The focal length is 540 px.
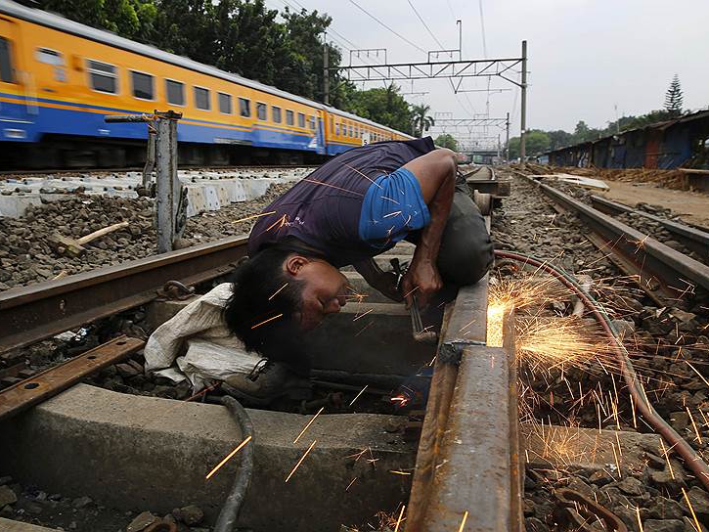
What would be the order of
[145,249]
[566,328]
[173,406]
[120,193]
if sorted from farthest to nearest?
[120,193]
[145,249]
[566,328]
[173,406]

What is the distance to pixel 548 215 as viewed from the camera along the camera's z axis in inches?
319

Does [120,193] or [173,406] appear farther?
[120,193]

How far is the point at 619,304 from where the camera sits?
3.38m

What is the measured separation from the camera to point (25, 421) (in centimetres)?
174

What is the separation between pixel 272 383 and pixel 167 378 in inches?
18.8

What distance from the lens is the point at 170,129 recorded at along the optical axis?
3982 millimetres

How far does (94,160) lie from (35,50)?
245 centimetres

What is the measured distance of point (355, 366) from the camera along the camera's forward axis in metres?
2.78

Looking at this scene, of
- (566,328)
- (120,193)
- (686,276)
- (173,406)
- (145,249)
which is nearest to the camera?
(173,406)

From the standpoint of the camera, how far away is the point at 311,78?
36.2m

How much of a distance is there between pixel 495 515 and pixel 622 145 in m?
26.5

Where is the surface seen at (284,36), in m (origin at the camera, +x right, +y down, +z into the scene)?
(-4.12, -13.39, 31.13)

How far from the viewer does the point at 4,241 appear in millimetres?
4188

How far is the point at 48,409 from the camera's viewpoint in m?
1.73

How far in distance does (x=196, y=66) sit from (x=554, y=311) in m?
10.9

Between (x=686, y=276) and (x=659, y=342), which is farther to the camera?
(x=686, y=276)

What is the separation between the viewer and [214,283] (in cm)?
361

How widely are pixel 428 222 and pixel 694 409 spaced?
1265 millimetres

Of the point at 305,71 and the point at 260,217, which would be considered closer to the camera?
the point at 260,217

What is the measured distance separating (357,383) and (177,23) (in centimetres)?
3014

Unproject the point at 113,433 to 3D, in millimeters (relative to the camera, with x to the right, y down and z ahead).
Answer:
(-757, 527, 1661)

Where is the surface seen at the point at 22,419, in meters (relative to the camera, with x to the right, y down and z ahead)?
(-1.10, 0.51, 1.74)
